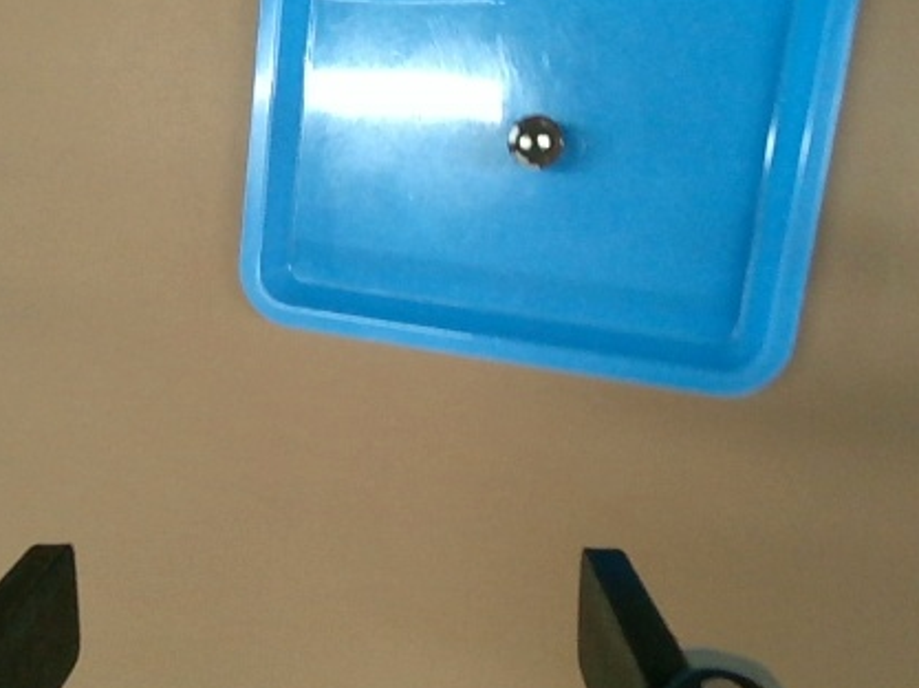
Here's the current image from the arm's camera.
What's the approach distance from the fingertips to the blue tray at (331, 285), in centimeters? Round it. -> 40 cm.
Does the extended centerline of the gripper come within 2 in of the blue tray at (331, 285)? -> Yes.
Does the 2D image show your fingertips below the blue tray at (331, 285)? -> Yes.
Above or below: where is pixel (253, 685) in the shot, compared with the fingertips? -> Below.
